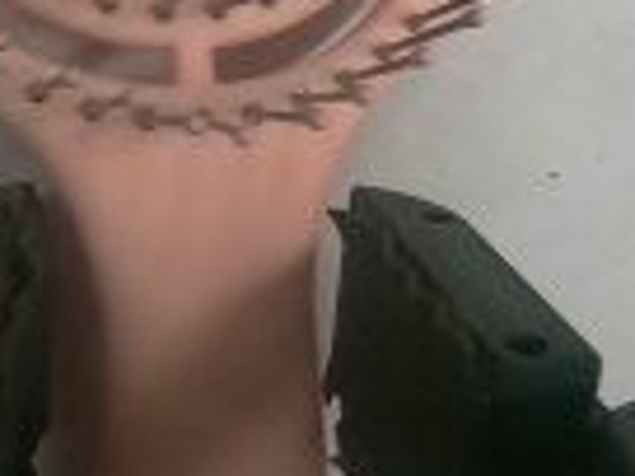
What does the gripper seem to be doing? It seems to be grasping, or about to grasp, an object positioned between its dark jaws.
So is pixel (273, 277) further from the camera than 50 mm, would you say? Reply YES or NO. YES
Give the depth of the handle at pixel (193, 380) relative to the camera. 89 mm
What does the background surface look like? It is a plain, pale grey or off-white surface.
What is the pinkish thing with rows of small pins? It looks like a hairbrush, with its handle pointing toward the bottom of the photo.
